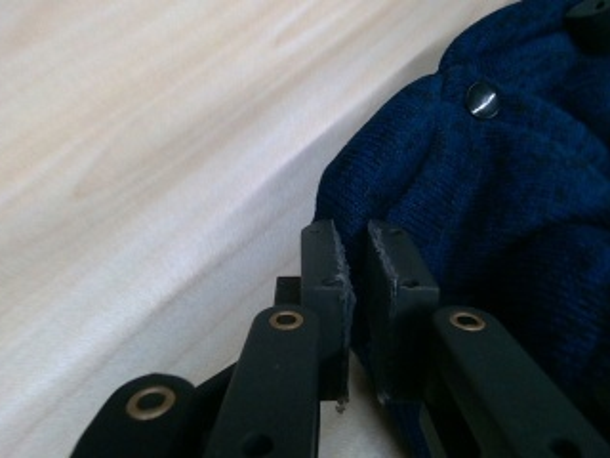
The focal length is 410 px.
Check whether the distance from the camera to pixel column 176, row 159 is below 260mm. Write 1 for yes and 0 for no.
1
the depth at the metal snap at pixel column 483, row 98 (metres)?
0.109m.
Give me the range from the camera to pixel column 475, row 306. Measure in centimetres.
9.7cm.
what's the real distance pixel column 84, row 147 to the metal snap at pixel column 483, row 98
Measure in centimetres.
13.2cm.
